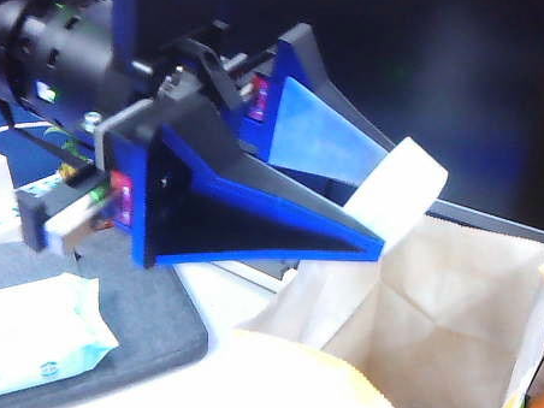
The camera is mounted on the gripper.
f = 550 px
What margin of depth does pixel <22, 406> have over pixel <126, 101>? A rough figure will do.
316 mm behind.

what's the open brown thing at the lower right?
a paper bag

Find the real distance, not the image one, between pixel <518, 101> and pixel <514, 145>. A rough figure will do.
Around 38 mm, point to point.

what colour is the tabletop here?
the tabletop is white.

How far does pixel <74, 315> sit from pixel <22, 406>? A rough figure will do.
About 90 mm apart.

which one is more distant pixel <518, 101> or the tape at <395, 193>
Farther: pixel <518, 101>

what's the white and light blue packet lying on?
a dark grey mat

